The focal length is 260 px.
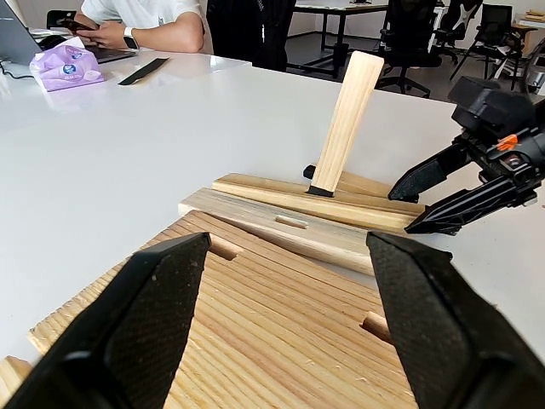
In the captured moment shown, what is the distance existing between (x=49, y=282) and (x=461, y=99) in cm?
33.2

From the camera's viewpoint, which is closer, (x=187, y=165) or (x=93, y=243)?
(x=93, y=243)

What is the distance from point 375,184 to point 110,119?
43.5 cm

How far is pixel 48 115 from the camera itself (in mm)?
444

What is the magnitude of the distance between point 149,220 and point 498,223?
35.3 cm

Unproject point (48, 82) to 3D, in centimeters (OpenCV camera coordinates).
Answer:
(-48.1, -28.7, 52.8)

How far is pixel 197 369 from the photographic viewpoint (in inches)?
5.36

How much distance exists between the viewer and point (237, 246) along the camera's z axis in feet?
0.659

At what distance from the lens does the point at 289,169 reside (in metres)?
0.333

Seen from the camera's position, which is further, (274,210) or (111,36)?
(111,36)

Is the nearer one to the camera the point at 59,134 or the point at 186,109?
the point at 59,134

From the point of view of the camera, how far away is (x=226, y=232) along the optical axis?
0.699 ft

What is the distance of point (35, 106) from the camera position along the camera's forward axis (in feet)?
1.550

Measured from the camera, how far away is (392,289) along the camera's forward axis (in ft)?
0.260

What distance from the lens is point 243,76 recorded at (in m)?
0.648

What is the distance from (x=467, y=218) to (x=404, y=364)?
17.3 cm

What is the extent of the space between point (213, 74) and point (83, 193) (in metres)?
0.501

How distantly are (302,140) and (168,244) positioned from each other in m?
0.351

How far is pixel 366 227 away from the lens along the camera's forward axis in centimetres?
24.0

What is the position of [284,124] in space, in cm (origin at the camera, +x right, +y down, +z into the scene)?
(0.5, -16.4, 43.7)

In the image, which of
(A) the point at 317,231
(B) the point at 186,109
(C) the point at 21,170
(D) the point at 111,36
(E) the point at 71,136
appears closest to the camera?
(A) the point at 317,231

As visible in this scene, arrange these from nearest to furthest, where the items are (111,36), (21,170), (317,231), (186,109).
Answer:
(317,231) → (21,170) → (186,109) → (111,36)

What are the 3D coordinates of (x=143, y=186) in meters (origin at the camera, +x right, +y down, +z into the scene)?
(-0.159, -0.041, 0.298)
